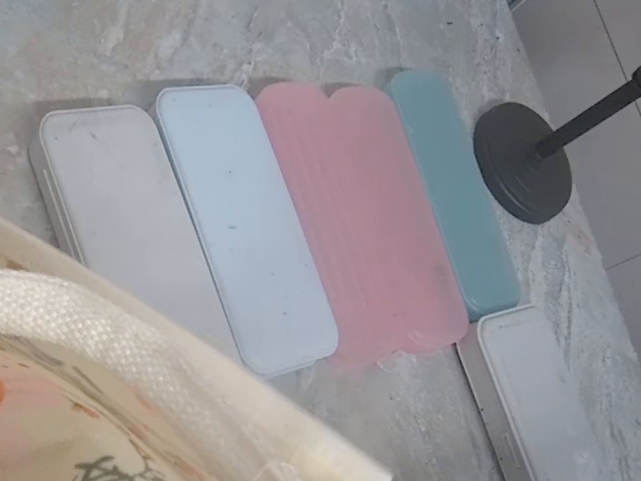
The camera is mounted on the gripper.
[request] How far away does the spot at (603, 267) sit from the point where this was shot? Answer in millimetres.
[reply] Around 816 millimetres.
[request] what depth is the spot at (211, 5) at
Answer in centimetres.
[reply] Around 59.6 centimetres.
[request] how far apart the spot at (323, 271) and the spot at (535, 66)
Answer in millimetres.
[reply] Around 474 millimetres.
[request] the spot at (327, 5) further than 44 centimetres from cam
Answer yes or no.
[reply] Yes.
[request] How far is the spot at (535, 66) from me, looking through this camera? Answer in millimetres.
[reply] Around 917 millimetres.
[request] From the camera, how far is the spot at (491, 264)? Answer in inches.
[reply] Around 26.9 inches.
